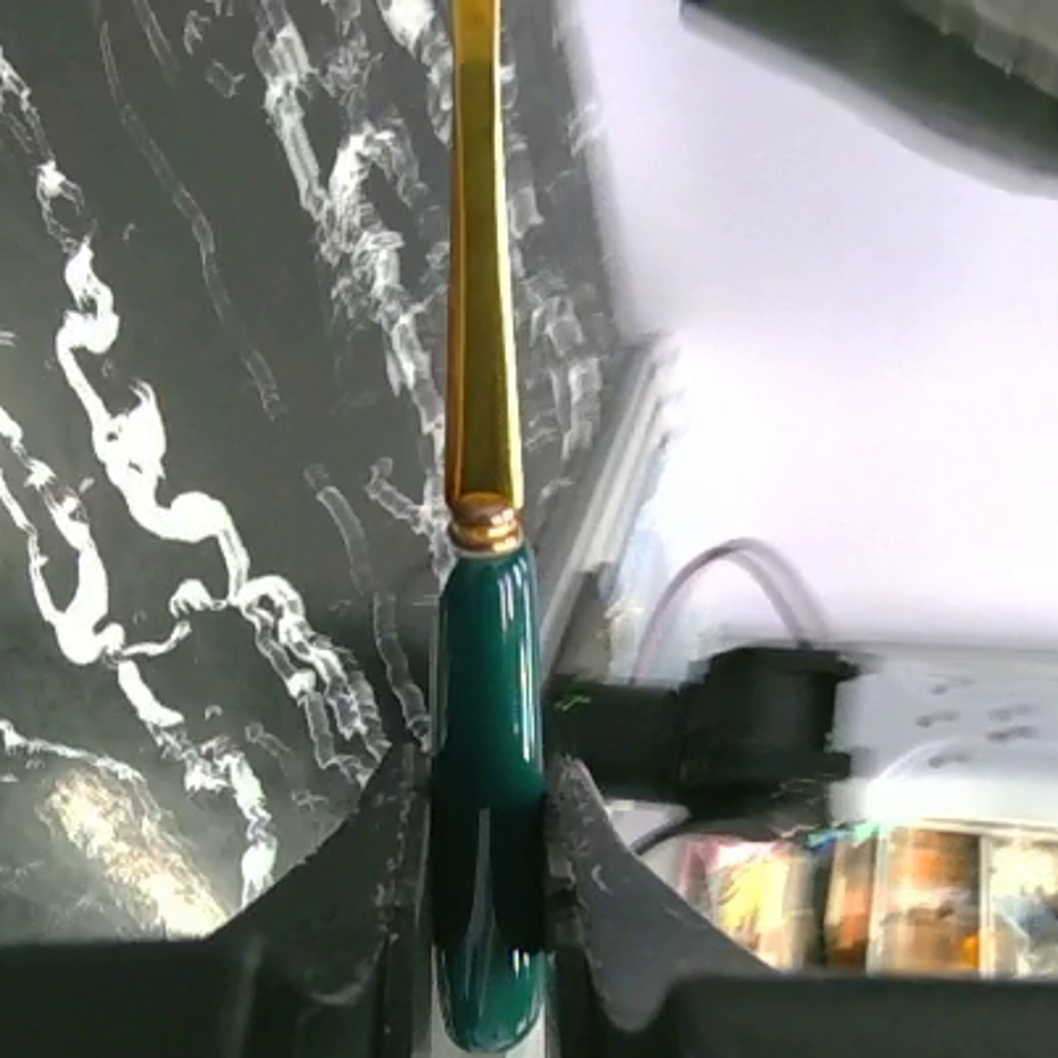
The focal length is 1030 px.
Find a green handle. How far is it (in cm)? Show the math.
Pixel: (488, 717)
Endpoints: (488, 556), (488, 1051)
Size in pixels = 1051 - 556 = 495 px
True size ≈ 6.0 cm
Depth = focal length × true size / size in pixels = 1030 × 6.0 / 495 = 12.5 cm
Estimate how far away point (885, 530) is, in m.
0.797
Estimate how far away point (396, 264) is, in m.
0.369
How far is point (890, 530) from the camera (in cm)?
79.5
